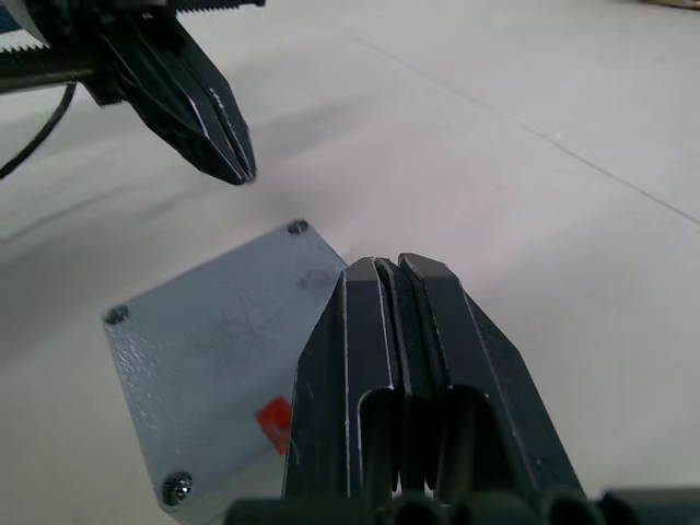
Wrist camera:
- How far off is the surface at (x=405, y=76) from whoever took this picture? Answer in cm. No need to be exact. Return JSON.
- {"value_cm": 36}
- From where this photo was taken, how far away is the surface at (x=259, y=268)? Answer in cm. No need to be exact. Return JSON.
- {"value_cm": 14}
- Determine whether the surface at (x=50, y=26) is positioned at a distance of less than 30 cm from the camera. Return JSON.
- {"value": true}
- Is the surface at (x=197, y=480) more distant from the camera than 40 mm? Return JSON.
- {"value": true}
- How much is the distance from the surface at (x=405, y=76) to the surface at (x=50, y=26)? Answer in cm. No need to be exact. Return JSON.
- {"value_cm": 27}
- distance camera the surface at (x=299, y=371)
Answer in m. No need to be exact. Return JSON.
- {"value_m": 0.06}
